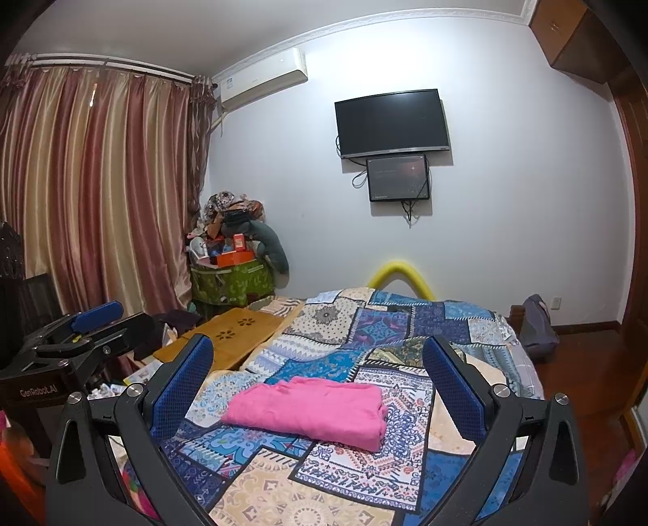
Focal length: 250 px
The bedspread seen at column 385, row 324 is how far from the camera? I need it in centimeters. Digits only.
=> 83.5
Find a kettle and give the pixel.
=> not visible
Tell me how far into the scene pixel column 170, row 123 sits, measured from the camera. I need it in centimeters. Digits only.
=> 168.3
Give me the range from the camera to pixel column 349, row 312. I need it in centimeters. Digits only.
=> 92.4
